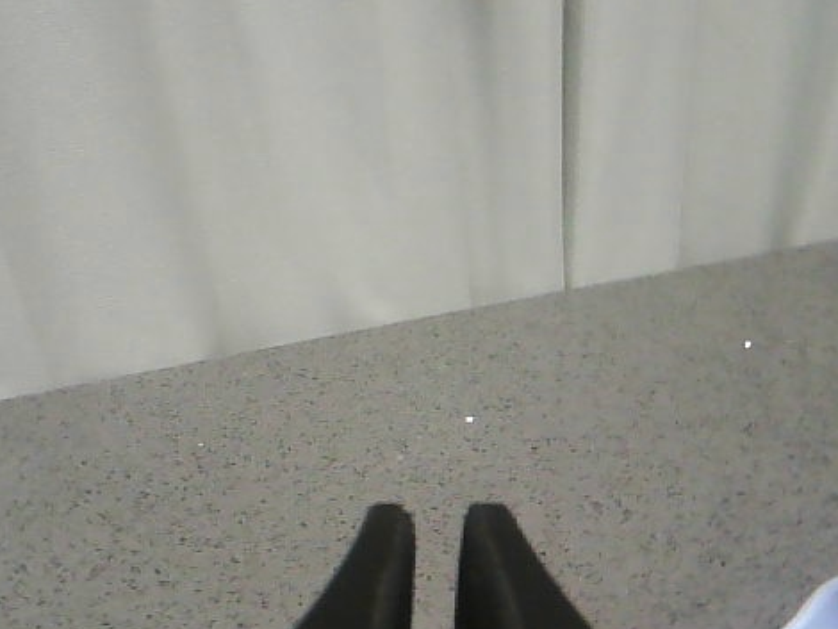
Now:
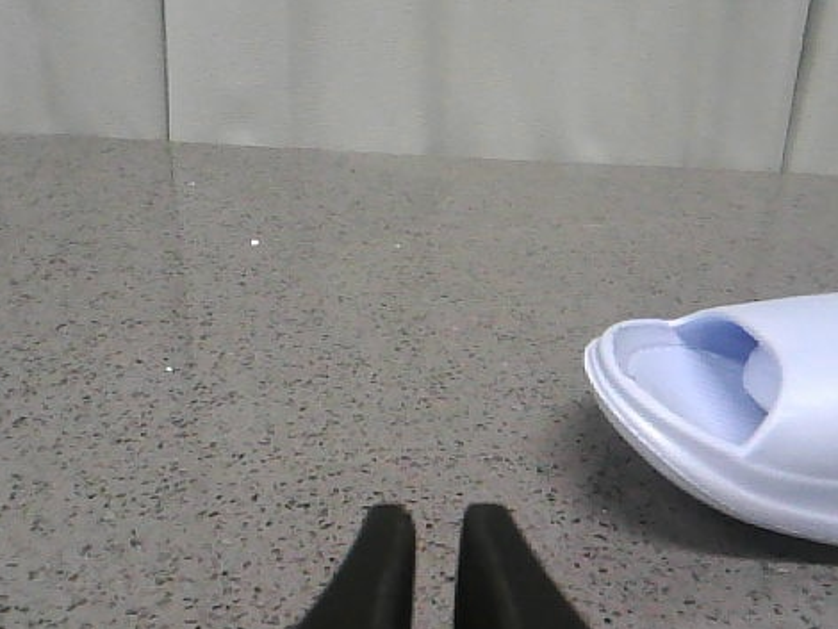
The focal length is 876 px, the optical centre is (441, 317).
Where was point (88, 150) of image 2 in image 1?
out of view
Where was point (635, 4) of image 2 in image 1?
[392, 170]
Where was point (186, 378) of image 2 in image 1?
out of view
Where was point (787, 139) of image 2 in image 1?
[565, 256]
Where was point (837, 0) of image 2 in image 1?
[588, 127]
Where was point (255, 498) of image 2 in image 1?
out of view
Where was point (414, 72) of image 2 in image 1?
[172, 282]
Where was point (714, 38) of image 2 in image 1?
[477, 184]
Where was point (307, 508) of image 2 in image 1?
out of view
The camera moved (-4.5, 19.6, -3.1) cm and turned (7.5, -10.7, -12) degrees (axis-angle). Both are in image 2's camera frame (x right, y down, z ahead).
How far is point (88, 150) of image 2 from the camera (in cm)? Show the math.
In image 1: out of view, so can't triangulate
Depth ≈ 58.2 cm
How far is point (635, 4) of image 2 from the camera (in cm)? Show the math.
In image 1: (392, 170)
Lens distortion: small
Without the rotation = (392, 170) rotated by (-7.5, 10.7, 12) degrees = (575, 295)
Shift in y = 295 - 4 = 291 px
Pixels from centre = 295 - 317 = -22 px
Depth = (focal length × move down - pixels from centre × move ahead) / shift = (876 × 19.6 - (-22) × (-3.1)) / 291 = (17169.6 - 68.2) / 291 = 17101.4 / 291 = 58.8 cm
